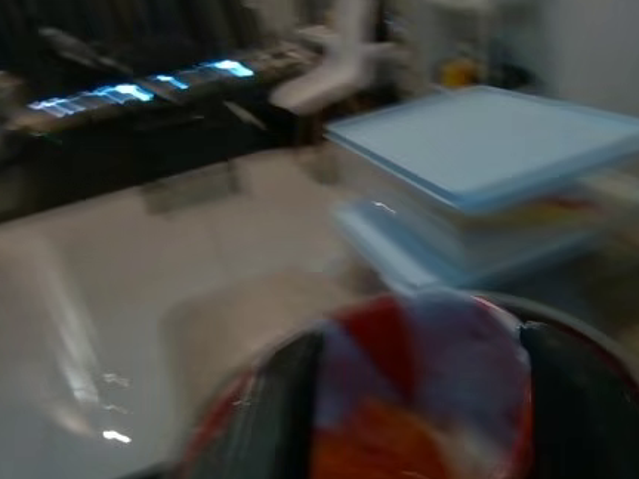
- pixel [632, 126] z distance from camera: 38.2 cm.
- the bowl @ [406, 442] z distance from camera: 25.2 cm.
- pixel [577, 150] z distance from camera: 36.9 cm.
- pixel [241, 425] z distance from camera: 7.9 cm.
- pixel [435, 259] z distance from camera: 42.6 cm.
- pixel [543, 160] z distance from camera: 36.6 cm.
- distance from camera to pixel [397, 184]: 42.1 cm.
